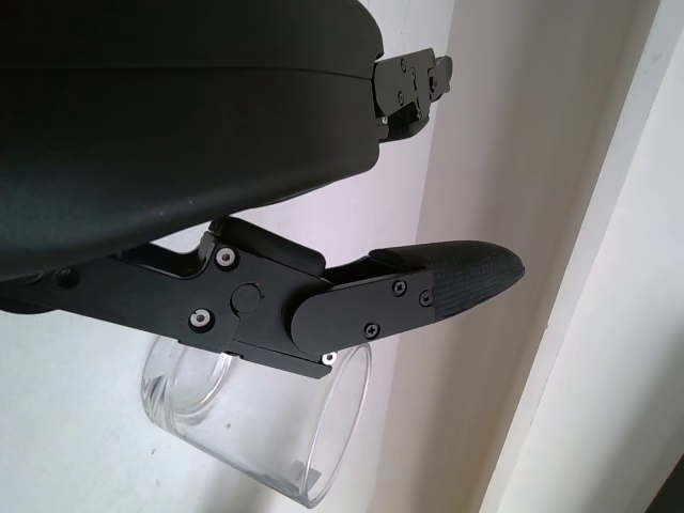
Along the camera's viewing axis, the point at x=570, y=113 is 21.8 cm out.
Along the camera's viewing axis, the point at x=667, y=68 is 18.1 cm out.
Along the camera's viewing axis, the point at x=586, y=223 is 21.5 cm out.
